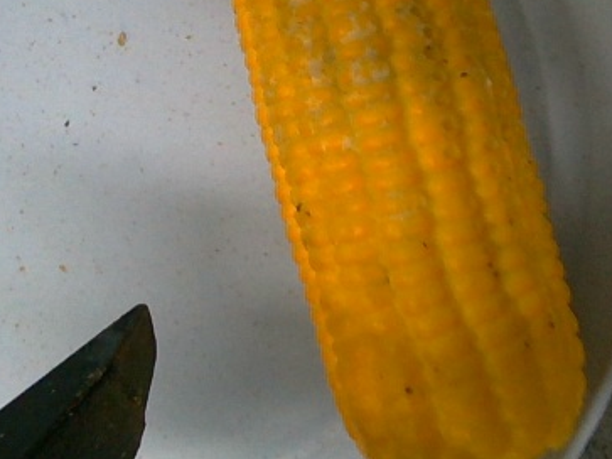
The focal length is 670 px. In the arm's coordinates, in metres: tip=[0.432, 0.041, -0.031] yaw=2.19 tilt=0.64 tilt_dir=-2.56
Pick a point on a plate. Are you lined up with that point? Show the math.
Plate: pixel (46, 162)
Where the gripper would land if lowered straight down: (411, 318)
Gap right in the image ~ -0.079 m
Gap up in the image ~ 0.029 m
Image right, in the arm's axes = (cos(yaw), sin(yaw)) = (cos(2.19), sin(2.19)) = (-0.580, 0.814)
Image up, in the arm's axes = (-sin(yaw), cos(yaw)) = (-0.814, -0.580)
Move = gap right * image right + gap up * image up = -0.079 * (-0.580, 0.814) + 0.029 * (-0.814, -0.580) = (0.022, -0.081) m
New position = tip + move = (0.432, 0.041) + (0.022, -0.081) = (0.454, -0.040) m
Length of the move = sqrt(0.022**2 + (-0.081)**2) = 0.084 m
Lined up (within 0.02 m)? 0.084 >= 0.02, so no
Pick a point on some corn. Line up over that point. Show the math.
Corn: pixel (405, 172)
Where the gripper would land if lowered straight down: (411, 318)
Gap right in the image ~ -0.002 m
Gap up in the image ~ 0.023 m
Image right, in the arm's axes = (cos(yaw), sin(yaw)) = (cos(2.19), sin(2.19)) = (-0.580, 0.814)
Image up, in the arm's axes = (-sin(yaw), cos(yaw)) = (-0.814, -0.580)
Move = gap right * image right + gap up * image up = -0.002 * (-0.580, 0.814) + 0.023 * (-0.814, -0.580) = (-0.018, -0.015) m
New position = tip + move = (0.432, 0.041) + (-0.018, -0.015) = (0.414, 0.026) m
Length of the move = sqrt((-0.018)**2 + (-0.015)**2) = 0.023 m
Already lined up (within 0.02 m)? 0.023 >= 0.02, so no
